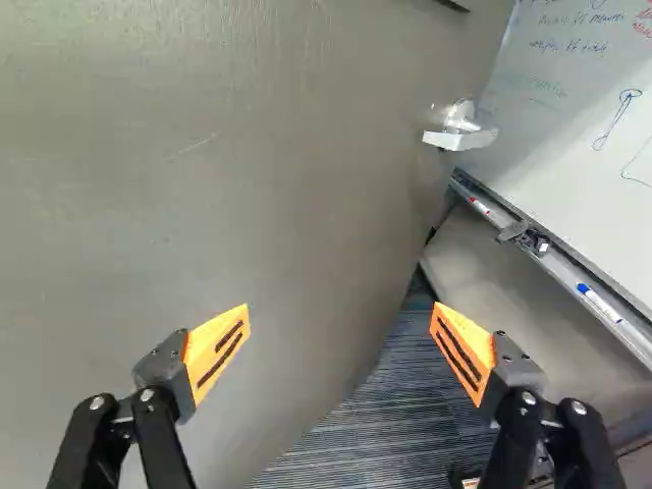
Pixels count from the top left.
the shiny handle at <458, 126> depth: 395 mm
estimated depth of the striped dark floor at <351, 434>: 898 mm
sensor-to-pixel <538, 169> distance: 782 mm
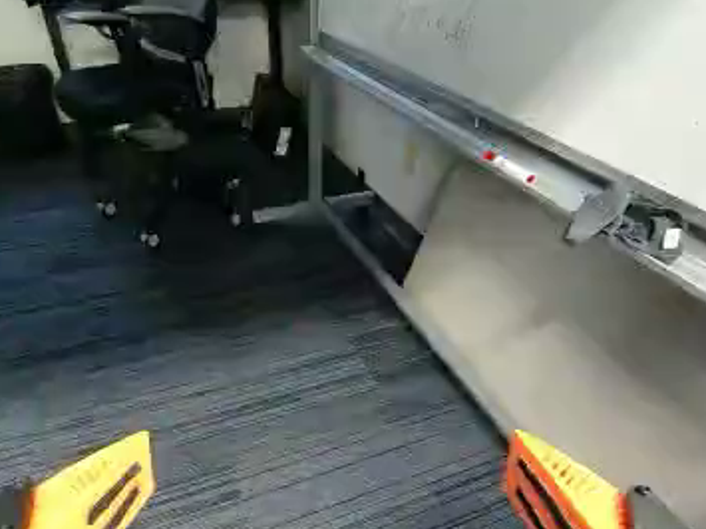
the whiteboard at <637, 28> depth: 704 mm
estimated depth of pixel <90, 386>: 1244 mm
sensor-to-pixel <245, 64> distance: 3017 mm
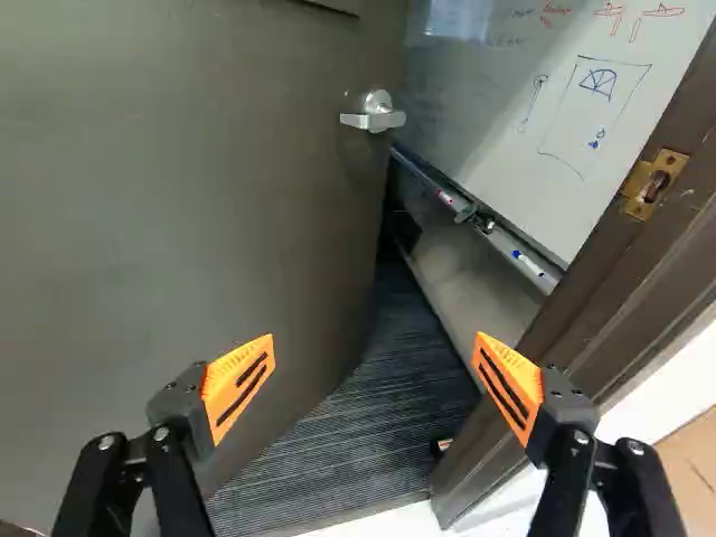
the door at <201, 225> depth: 434 mm
estimated depth of pixel <309, 404>: 1022 mm
sensor-to-pixel <427, 214> distance: 1784 mm
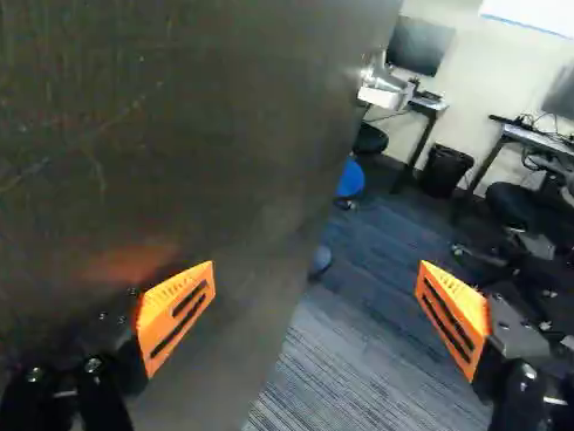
pixel <451, 35> depth: 2062 mm
estimated depth of the black bin at <444, 171>: 2350 mm
sensor-to-pixel <343, 298> distance: 1351 mm
